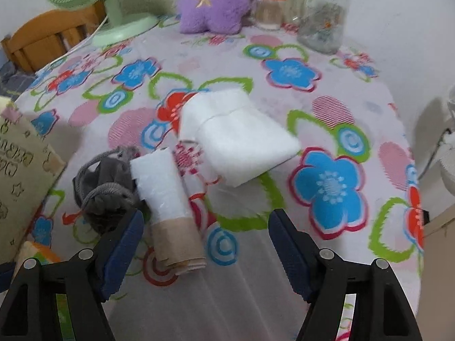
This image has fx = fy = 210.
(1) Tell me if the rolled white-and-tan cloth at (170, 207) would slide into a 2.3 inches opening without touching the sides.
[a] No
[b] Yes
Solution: b
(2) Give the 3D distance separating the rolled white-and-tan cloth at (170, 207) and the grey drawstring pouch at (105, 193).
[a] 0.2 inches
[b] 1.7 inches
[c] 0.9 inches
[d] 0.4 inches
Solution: b
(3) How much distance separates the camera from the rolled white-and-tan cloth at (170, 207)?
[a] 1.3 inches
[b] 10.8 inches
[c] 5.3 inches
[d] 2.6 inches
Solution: c
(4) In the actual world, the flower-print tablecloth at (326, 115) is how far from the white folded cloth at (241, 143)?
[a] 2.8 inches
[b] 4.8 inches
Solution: b
